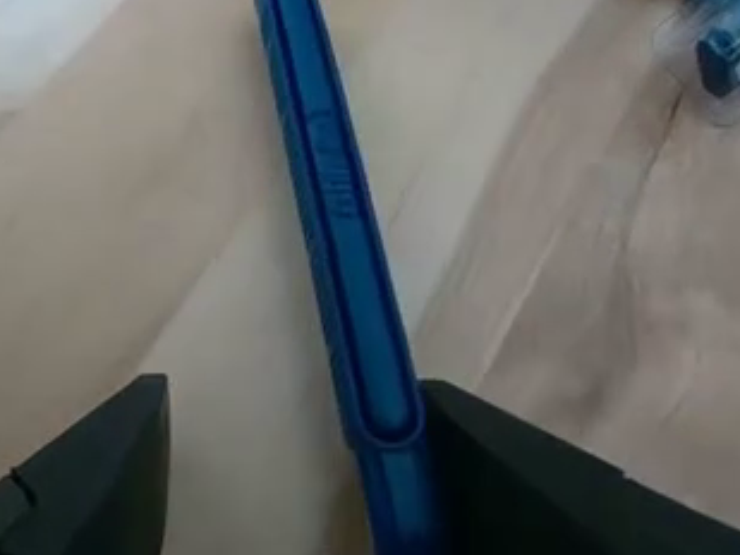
Depth-wise, which is further back, point 525,44 or point 68,281?
Point 525,44
Depth-wise, which is further back, point 556,477 or point 484,221?
Point 484,221
Checking: how far is point 652,381 from my camera right now?
About 123 mm
Guess how far point 566,135 is from the lens.
About 138 mm
